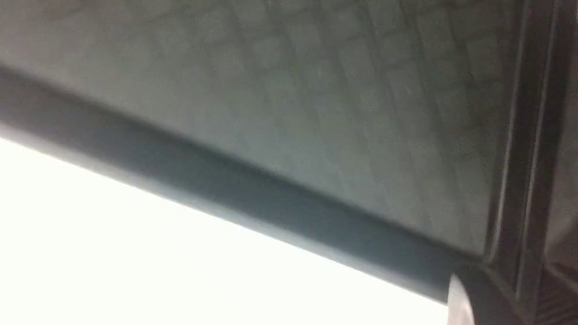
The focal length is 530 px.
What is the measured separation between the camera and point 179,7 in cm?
14.3

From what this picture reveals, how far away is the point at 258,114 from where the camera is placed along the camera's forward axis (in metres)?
0.154

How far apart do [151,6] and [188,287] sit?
9.2 cm

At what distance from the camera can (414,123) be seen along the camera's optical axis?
153mm

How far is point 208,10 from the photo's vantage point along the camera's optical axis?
0.142 meters

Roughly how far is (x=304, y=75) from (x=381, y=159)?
0.034m

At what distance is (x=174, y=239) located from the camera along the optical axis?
0.175 meters

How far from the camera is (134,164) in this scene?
0.520ft

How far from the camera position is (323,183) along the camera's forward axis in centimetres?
16.2

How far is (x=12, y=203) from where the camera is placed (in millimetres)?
172

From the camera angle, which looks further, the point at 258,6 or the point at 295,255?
the point at 295,255

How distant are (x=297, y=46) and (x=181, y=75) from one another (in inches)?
1.33

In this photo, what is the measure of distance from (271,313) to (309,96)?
7.9 centimetres

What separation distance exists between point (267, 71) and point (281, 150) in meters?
0.024

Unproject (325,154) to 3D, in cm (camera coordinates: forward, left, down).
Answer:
(15.9, -1.1, -0.2)

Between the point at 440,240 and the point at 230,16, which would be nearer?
the point at 230,16

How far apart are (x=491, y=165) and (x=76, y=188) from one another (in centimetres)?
12.7

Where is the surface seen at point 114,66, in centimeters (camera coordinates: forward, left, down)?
(15.1, 4.9, -2.7)

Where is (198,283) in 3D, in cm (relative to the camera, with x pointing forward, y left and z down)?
(18.0, 3.1, 4.1)

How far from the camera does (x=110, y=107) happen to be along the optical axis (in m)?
0.156

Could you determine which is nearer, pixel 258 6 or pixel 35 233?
pixel 258 6
